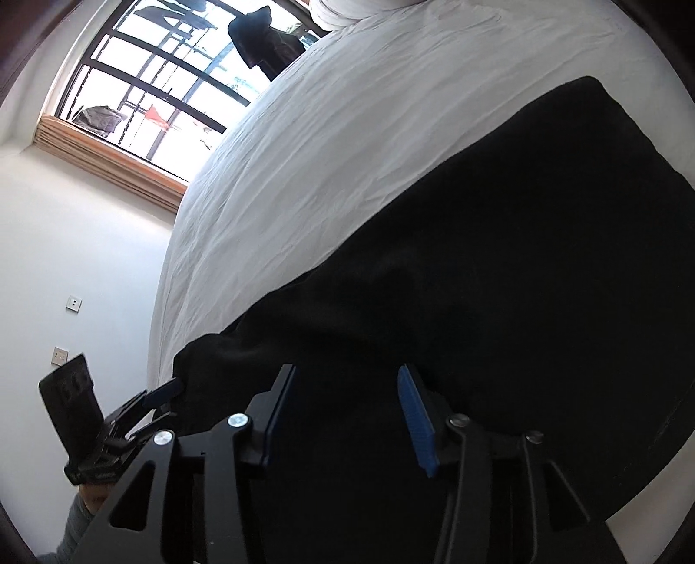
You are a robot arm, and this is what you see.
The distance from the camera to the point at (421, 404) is 9.3 centimetres.
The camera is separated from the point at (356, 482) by 12.3 centimetres.
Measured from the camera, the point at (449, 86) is 17.5 centimetres away.
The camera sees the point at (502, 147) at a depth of 11.9 centimetres.
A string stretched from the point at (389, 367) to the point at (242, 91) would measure 263.1 centimetres.
